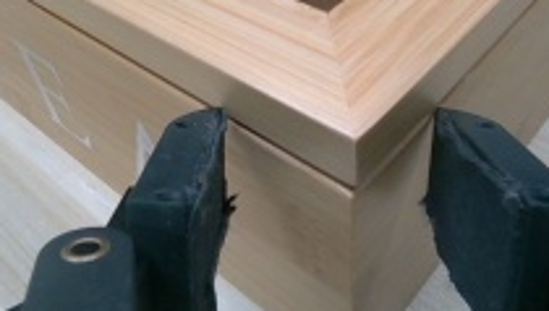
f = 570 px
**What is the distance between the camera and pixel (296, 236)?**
~4 inches

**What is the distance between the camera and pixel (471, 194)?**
~3 inches

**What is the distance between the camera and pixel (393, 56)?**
~3 inches

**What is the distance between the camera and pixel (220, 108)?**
~4 inches

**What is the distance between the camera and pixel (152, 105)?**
~5 inches

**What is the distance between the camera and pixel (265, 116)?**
~3 inches

